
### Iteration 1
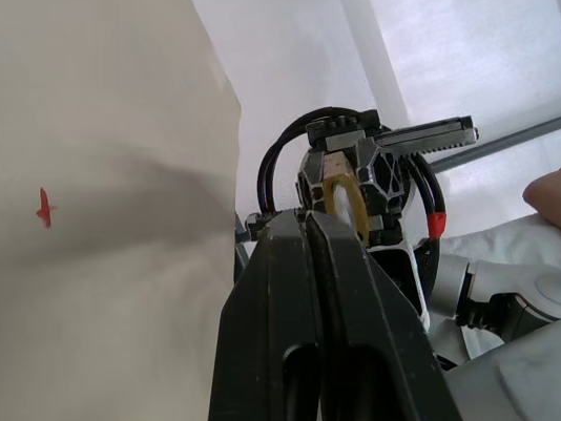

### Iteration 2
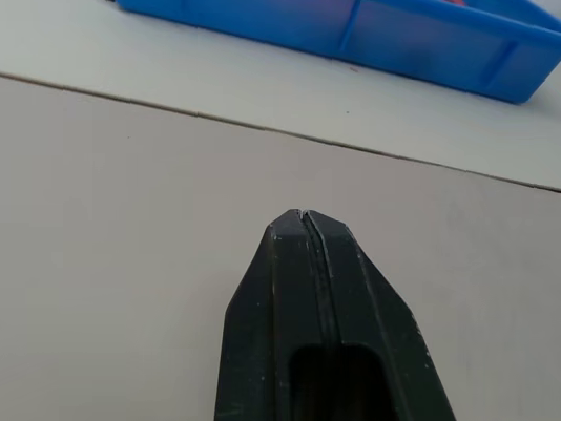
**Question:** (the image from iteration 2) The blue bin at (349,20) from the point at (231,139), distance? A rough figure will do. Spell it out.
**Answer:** fourteen centimetres

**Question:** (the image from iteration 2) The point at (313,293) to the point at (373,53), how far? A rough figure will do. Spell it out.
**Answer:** twenty-seven centimetres

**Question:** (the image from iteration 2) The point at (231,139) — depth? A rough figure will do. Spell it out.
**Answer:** nineteen centimetres

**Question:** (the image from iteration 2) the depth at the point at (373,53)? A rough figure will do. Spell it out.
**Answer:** twenty-nine centimetres

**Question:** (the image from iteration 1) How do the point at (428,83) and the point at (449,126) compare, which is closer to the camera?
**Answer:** the point at (449,126)

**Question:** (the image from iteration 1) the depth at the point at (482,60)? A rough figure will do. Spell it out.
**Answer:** eighty-eight centimetres

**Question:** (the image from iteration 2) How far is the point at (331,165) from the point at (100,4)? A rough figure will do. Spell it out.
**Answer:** twenty-one centimetres

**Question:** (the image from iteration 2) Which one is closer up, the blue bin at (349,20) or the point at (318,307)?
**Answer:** the point at (318,307)

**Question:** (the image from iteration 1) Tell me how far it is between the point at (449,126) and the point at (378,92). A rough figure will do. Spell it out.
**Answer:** seventy-four centimetres

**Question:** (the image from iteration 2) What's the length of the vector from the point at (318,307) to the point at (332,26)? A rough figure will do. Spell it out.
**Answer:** twenty-six centimetres

